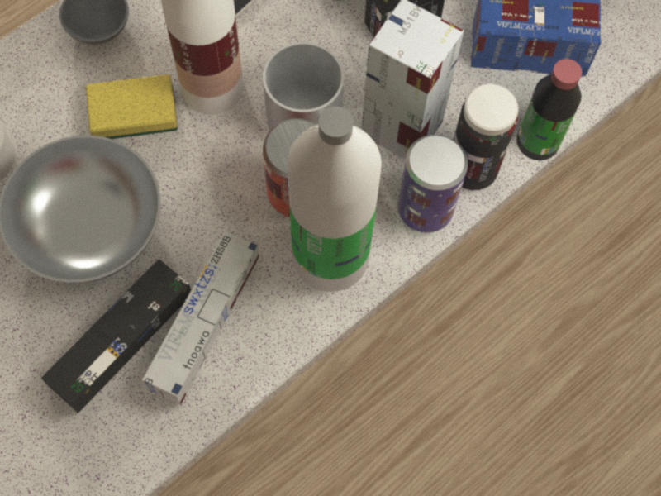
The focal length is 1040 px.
Relative to the bottle located at <332, 201>, the bowl located at <79, 209> is further back by 248 millimetres.
In this image, the depth of the box located at <117, 336> is roughly 1110 millimetres.
The surface at <383, 178> lies at roughly 1225 millimetres from the camera.
The z-distance from the camera to the surface at <216, 67> is 1162 millimetres.
In camera coordinates, the surface at <536, 50> has a depth of 1238 millimetres.
The bowl located at <79, 209> and the box located at <117, 336> sit about 176 millimetres from each other.
